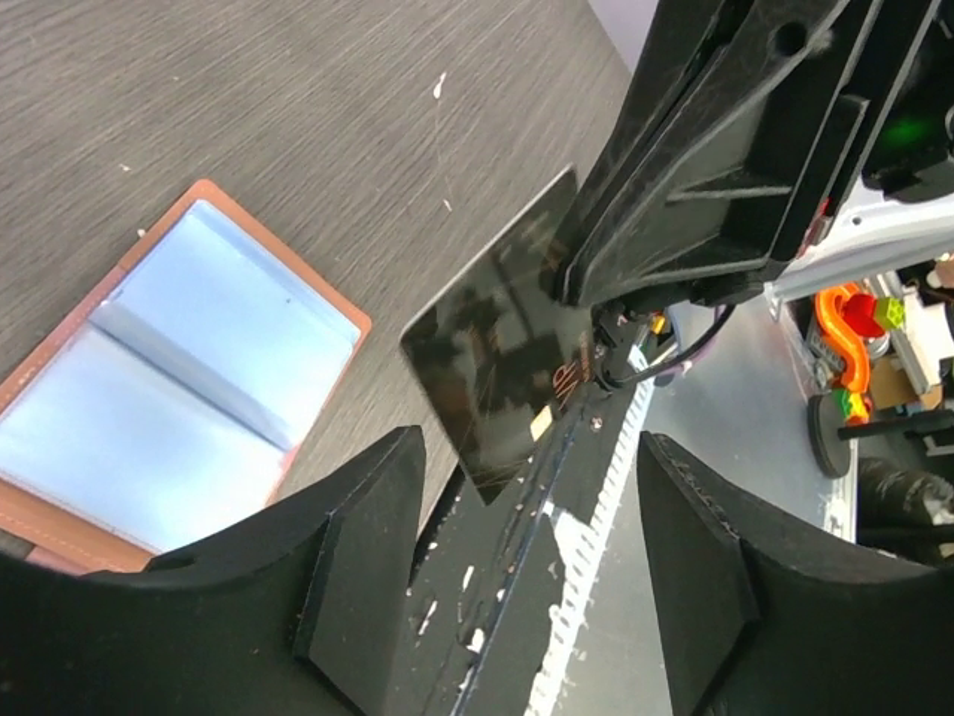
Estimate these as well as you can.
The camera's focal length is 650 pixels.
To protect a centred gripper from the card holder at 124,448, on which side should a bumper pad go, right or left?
left
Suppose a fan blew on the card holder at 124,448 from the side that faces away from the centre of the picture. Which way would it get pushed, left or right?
right
